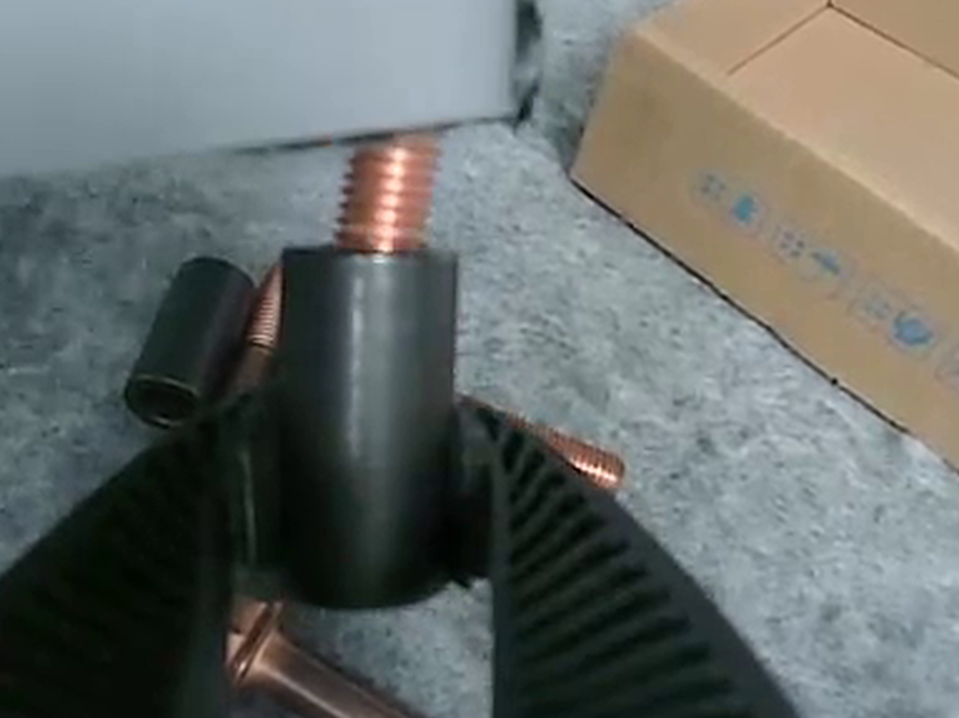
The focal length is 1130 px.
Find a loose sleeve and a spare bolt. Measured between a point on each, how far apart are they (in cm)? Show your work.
Loose sleeve: pixel (181, 348), depth ~ 22.8 cm
Spare bolt: pixel (341, 709), depth ~ 18.8 cm
Difference across the image ~ 6.5 cm
Depth difference = 22.8 - 18.8 = 4.0 cm
Total distance = sqrt(difference across the image**2 + depth difference**2) = sqrt(6.5**2 + 4.0**2) = 7.6 cm
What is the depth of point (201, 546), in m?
0.10
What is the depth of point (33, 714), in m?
0.08
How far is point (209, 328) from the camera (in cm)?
23.4
